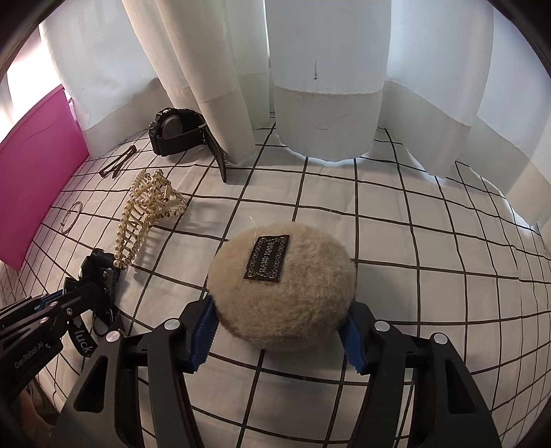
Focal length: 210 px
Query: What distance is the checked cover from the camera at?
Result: 131 mm
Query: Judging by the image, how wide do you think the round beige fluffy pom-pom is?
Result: 65 mm
